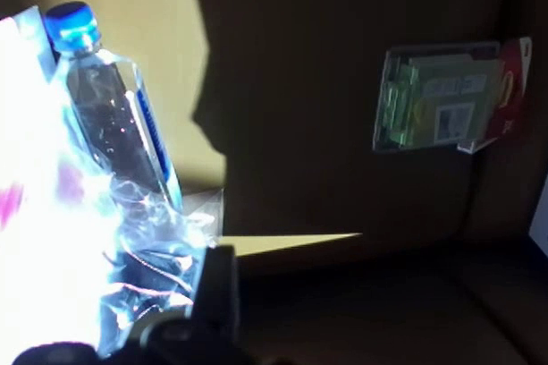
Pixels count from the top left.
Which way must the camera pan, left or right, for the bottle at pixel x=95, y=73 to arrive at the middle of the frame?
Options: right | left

left

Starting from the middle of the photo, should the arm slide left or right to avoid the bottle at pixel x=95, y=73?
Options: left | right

right

